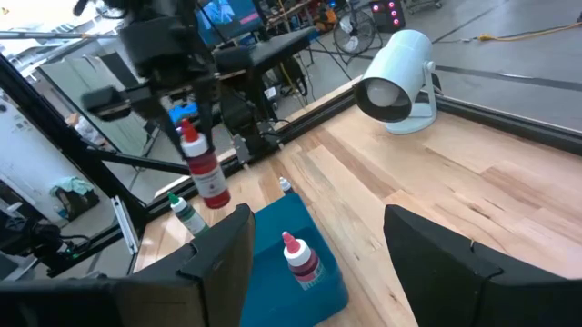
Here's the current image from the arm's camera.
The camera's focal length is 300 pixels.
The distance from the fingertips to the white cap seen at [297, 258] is 22.3 centimetres.
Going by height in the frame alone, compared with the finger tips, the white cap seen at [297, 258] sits lower.
